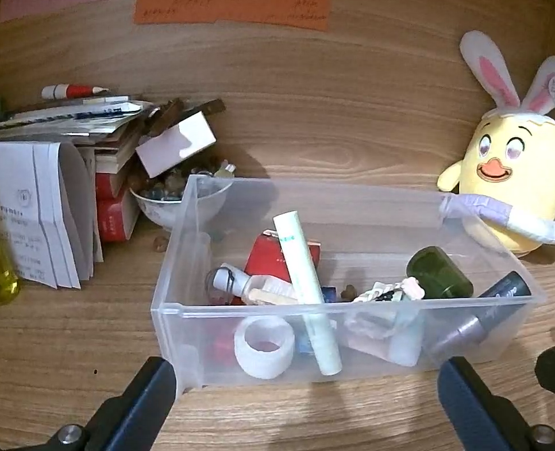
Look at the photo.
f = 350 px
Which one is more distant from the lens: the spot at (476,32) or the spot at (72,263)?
spot at (476,32)
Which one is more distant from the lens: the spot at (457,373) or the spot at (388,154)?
spot at (388,154)
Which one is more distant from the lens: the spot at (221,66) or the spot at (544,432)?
spot at (221,66)
